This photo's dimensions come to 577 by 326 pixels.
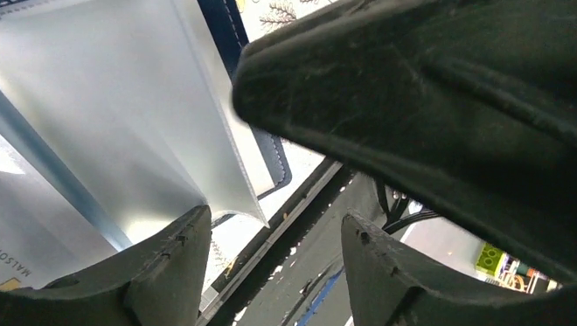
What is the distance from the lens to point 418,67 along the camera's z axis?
0.184ft

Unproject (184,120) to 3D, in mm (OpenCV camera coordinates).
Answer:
(-37, -15, 131)

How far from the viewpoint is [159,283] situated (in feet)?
0.28

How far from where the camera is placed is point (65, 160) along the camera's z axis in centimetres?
11.4

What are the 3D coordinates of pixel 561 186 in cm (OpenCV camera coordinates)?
(4.7, 0.4, 6.5)

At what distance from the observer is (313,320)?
0.27 meters

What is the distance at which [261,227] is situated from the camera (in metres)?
0.21

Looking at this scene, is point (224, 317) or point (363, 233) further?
point (224, 317)

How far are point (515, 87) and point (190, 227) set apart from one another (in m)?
0.09

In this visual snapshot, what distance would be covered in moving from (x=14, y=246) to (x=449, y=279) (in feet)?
0.38

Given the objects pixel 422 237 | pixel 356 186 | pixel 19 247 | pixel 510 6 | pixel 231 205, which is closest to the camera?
pixel 510 6

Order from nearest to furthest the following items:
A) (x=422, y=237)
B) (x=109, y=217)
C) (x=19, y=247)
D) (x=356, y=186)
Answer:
(x=19, y=247) → (x=109, y=217) → (x=356, y=186) → (x=422, y=237)

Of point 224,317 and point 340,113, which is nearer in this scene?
point 340,113

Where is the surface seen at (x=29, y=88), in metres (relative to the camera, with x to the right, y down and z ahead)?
(-0.074, -0.021, 0.105)

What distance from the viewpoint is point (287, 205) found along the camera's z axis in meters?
0.22

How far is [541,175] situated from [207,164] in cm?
10.5

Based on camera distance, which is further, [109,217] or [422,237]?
[422,237]

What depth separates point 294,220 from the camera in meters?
0.23

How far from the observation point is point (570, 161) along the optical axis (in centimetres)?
6.2

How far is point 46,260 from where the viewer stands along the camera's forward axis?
11.2 cm

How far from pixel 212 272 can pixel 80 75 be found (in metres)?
0.12

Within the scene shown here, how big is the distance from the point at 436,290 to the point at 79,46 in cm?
11.5

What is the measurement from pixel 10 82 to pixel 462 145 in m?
0.12
